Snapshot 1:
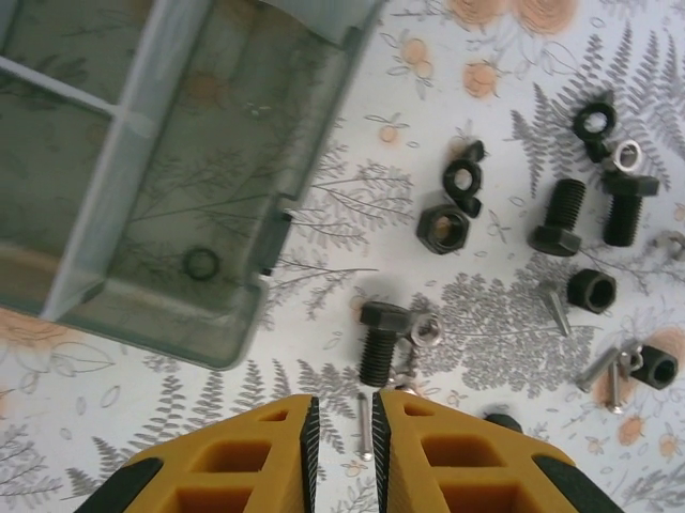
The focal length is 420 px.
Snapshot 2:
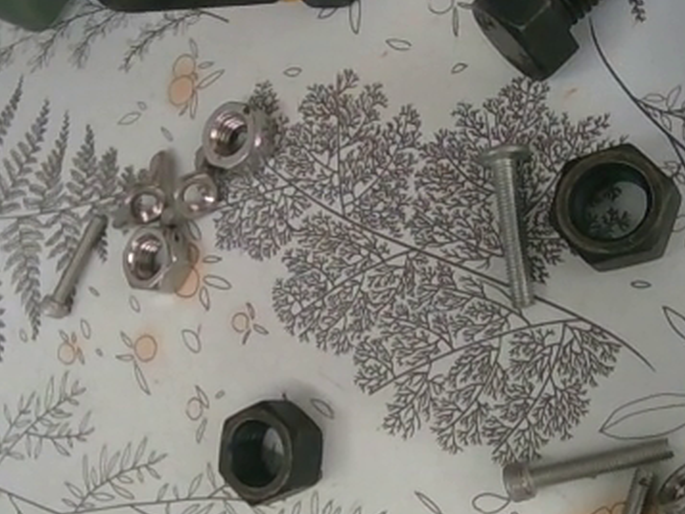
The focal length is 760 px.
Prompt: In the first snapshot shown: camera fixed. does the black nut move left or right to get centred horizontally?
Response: left

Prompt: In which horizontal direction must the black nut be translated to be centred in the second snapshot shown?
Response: left

